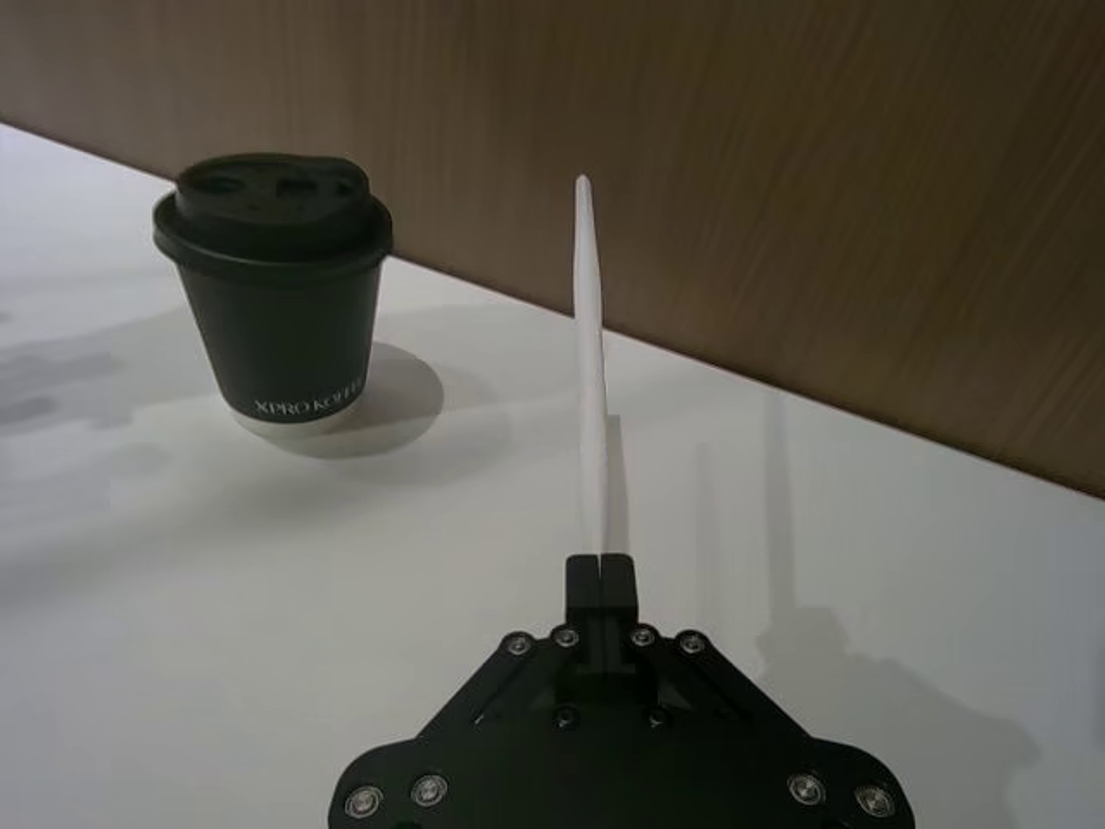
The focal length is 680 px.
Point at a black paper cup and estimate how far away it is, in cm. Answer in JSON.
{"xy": [278, 240], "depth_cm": 24.2}
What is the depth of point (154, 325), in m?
0.36
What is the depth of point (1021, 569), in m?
0.33
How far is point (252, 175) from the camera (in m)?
0.27
